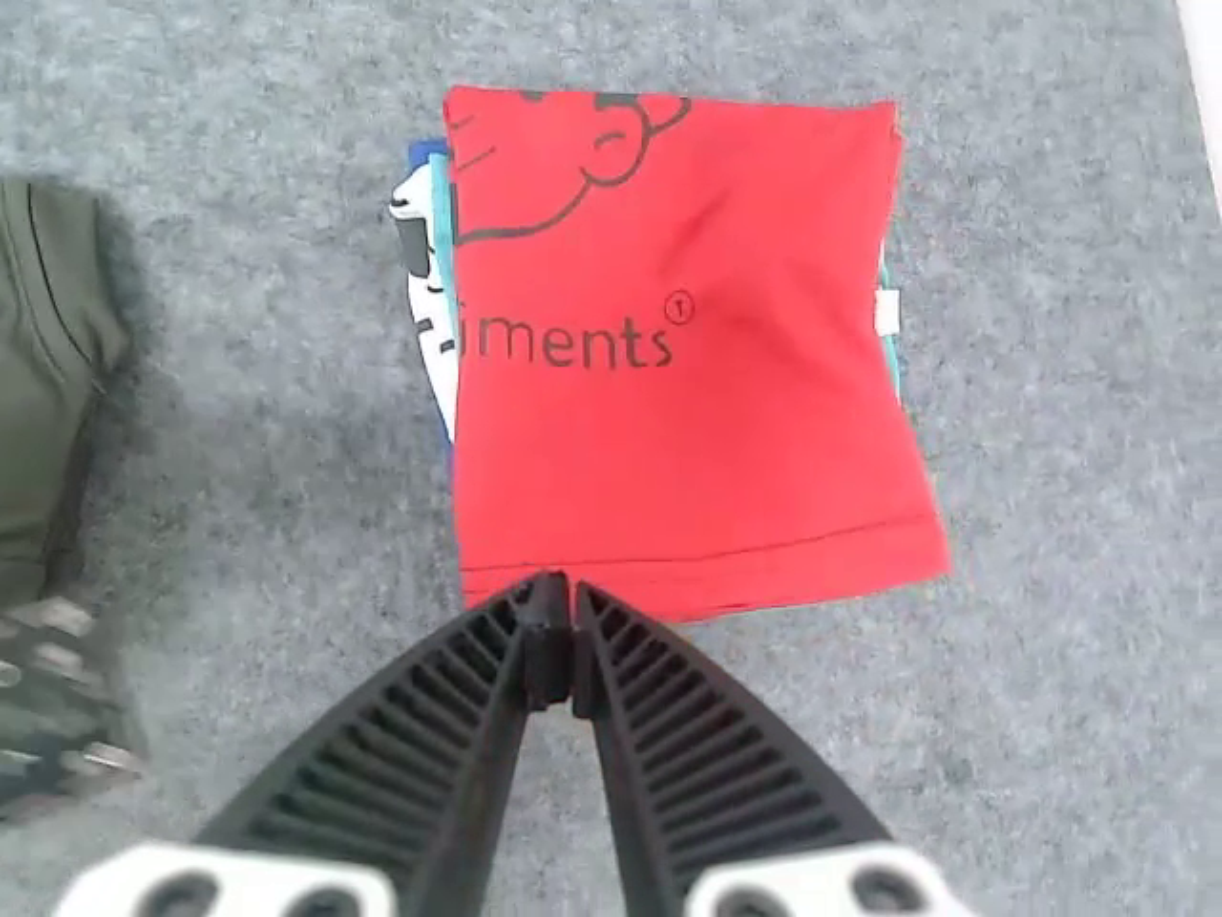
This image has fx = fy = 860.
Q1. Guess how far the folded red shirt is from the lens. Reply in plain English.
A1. I'd say 10.8 inches.

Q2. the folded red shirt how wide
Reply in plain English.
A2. Probably around 5.3 inches.

